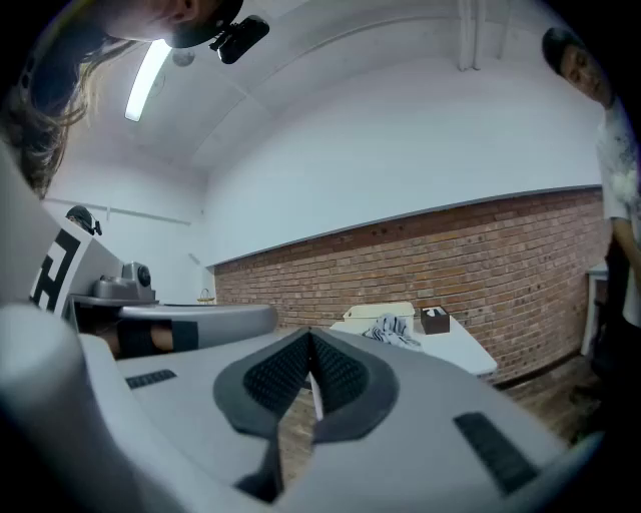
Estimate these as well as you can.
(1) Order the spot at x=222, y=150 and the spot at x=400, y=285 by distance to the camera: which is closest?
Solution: spot at x=400, y=285
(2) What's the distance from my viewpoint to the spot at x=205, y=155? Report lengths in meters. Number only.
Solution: 1.80
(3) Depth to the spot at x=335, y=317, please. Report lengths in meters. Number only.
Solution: 1.13
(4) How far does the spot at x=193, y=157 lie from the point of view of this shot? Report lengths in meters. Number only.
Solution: 1.76
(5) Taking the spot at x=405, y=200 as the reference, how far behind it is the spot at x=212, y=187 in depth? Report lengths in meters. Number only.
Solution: 1.21
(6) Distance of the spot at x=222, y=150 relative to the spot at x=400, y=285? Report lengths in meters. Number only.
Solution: 2.80
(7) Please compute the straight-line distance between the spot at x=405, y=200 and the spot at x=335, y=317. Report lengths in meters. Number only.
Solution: 0.96
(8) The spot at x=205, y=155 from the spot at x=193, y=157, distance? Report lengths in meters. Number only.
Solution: 0.22
